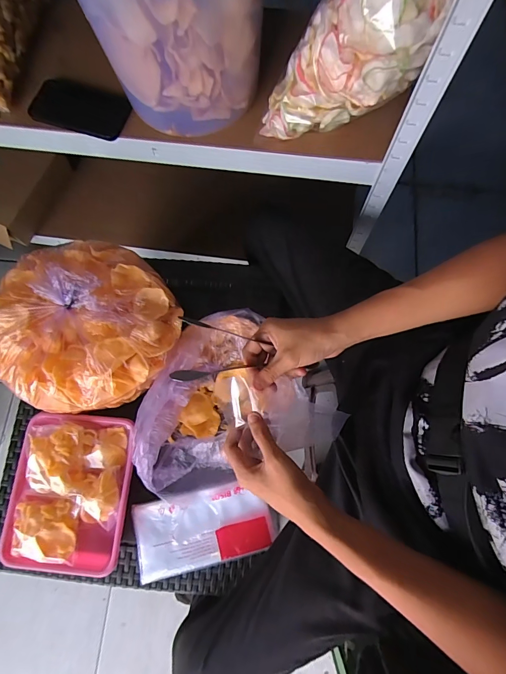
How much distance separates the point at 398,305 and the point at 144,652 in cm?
105.8

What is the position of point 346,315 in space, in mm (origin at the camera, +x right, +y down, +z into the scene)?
(105, -24, 396)

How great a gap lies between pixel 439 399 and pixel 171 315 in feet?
1.26

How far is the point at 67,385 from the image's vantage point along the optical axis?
508 millimetres

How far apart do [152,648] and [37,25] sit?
1362mm

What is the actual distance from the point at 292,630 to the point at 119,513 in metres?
0.29

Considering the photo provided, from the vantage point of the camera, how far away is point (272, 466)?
37.3 cm

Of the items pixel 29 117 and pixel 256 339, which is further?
pixel 29 117

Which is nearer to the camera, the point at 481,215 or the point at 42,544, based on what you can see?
the point at 42,544

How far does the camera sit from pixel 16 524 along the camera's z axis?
518 mm

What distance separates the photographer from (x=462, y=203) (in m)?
1.18

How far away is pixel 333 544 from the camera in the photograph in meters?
0.35

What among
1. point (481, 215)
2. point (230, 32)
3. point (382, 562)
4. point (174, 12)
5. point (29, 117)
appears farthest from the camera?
point (481, 215)

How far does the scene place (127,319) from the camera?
523 mm

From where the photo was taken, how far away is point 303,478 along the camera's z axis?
380mm

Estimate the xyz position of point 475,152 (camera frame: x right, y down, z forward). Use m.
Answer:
(0.789, -0.655, 1.258)

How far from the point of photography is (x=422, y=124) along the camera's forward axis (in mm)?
463

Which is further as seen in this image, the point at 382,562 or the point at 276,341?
the point at 276,341

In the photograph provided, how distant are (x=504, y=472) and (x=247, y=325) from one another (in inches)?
15.64

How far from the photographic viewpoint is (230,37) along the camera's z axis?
1.500ft

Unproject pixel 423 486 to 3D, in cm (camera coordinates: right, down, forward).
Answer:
(17.1, 15.0, 35.4)

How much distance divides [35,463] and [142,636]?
2.262 ft

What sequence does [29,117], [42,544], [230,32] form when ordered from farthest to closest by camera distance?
[29,117], [42,544], [230,32]
